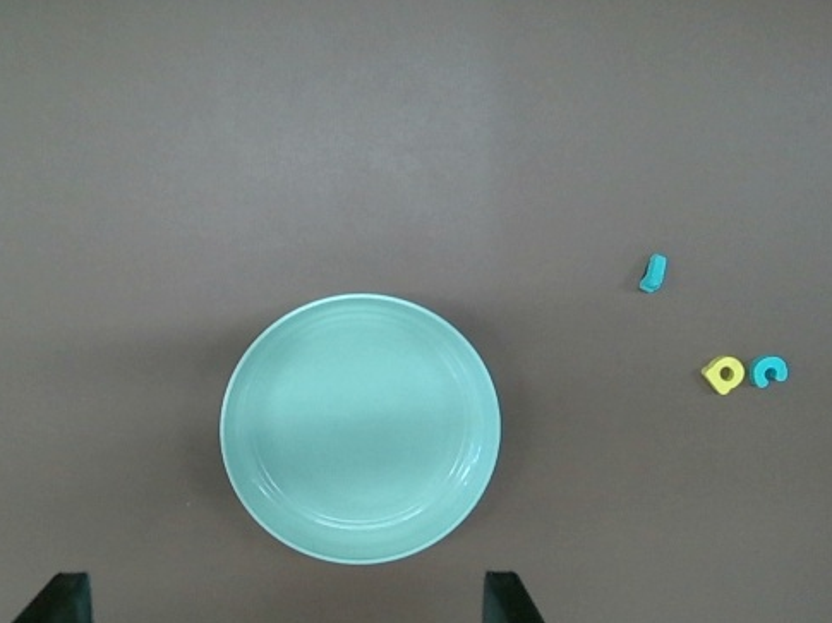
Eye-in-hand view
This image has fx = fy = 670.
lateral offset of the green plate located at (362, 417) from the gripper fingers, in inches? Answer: Roughly 1.3 in right.
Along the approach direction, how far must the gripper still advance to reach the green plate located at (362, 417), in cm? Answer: Around 32.1 cm to go.
